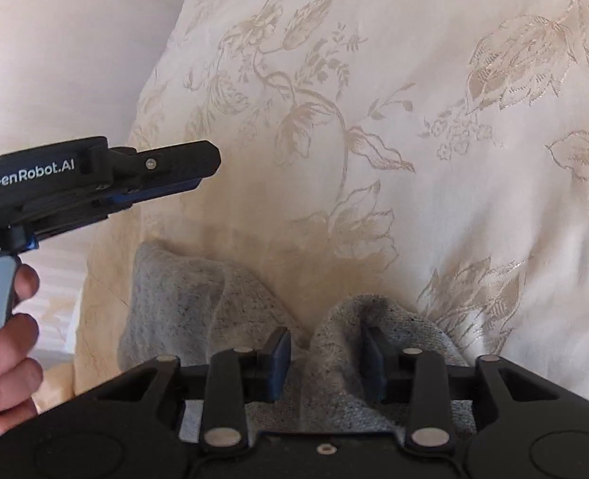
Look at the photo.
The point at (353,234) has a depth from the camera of 190 millimetres.
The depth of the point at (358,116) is 203 millimetres.
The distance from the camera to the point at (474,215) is 143 millimetres.
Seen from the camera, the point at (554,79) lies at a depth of 118 millimetres.
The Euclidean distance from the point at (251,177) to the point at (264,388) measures 201 millimetres.
